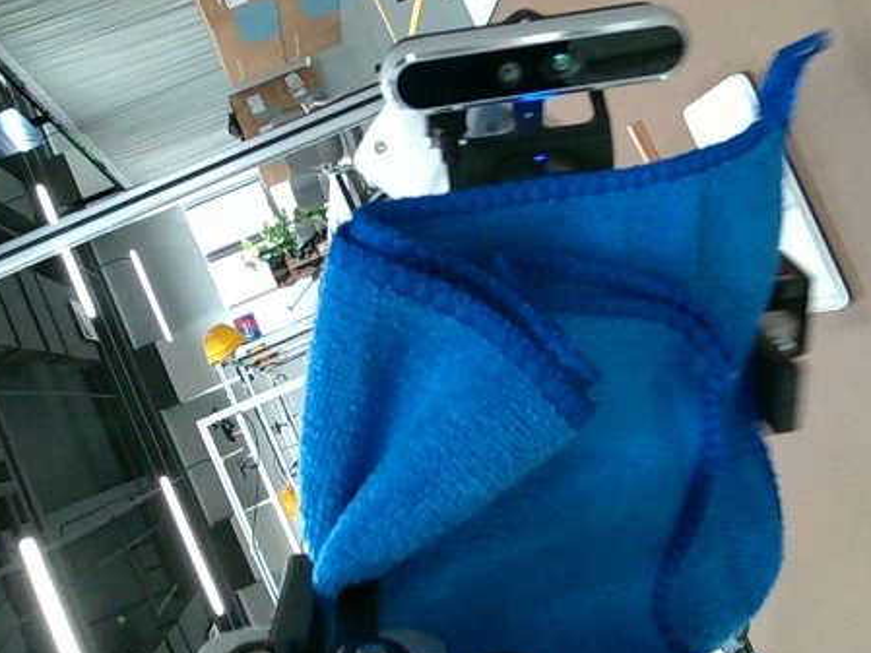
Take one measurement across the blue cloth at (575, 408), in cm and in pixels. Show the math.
Physical span ≈ 9.6 cm
Endpoints: (307, 407), (755, 409)
Apparent span = sqrt((755 - 307)^2 + (409 - 407)^2) = 448 px
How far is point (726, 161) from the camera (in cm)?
14.7
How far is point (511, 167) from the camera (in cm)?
28.3
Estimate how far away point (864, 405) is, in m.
0.741
